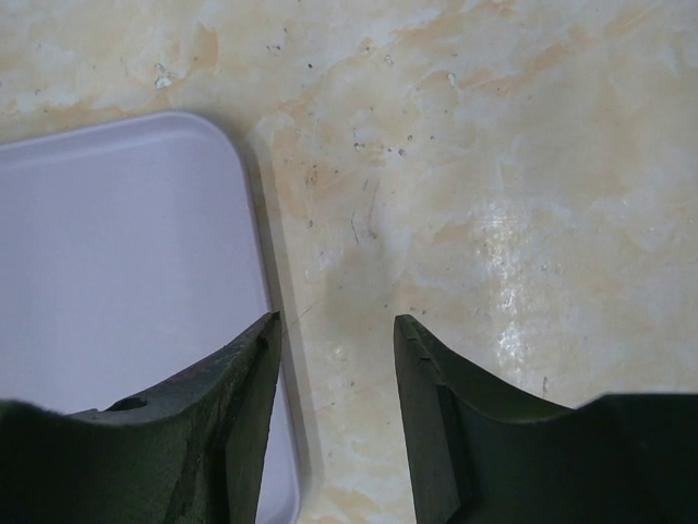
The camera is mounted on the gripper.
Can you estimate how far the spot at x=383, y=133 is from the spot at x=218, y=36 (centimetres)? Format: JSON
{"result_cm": 9.2}
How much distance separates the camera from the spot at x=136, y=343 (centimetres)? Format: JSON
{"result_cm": 22.1}
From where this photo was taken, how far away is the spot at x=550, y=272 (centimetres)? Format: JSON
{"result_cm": 19.6}
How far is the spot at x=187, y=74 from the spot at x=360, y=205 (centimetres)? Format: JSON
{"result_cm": 10.6}
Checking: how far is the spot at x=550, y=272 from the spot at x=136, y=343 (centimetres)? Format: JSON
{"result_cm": 20.8}
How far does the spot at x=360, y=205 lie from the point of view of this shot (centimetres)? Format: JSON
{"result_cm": 20.3}
